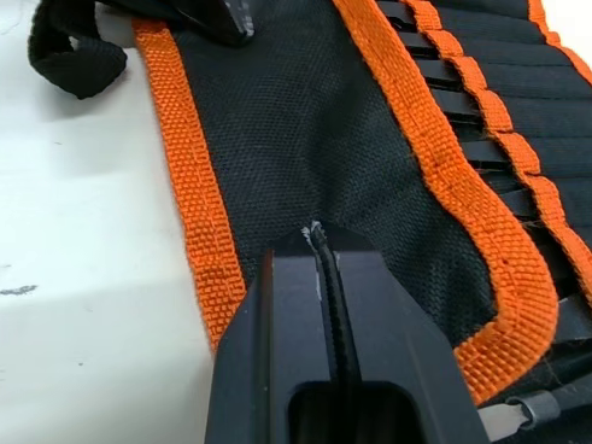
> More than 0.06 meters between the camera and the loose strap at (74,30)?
yes
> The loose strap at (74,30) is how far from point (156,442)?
0.095 meters
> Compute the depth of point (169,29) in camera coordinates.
0.128 meters
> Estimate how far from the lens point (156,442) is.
0.088 meters
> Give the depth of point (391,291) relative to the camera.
0.072 meters
